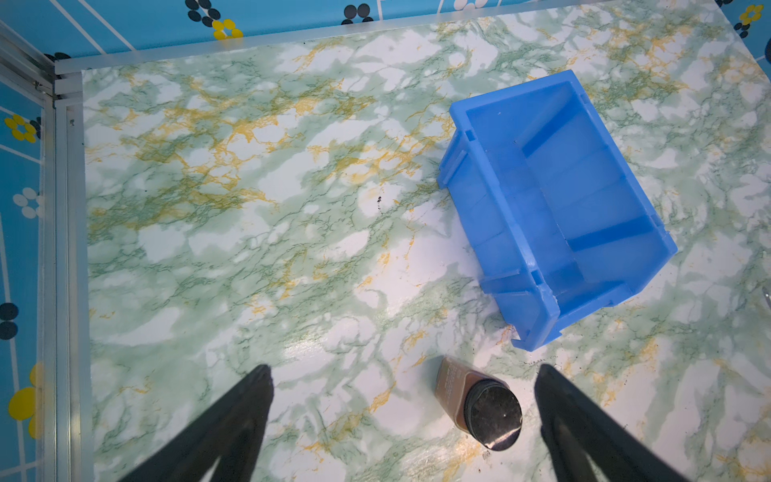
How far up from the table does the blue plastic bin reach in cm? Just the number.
11.1
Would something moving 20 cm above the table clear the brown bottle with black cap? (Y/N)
Y
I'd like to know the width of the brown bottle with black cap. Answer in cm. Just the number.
4.8
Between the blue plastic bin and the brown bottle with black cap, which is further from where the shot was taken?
blue plastic bin
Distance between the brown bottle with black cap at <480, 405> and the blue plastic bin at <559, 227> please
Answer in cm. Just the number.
25.8
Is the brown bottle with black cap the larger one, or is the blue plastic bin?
blue plastic bin
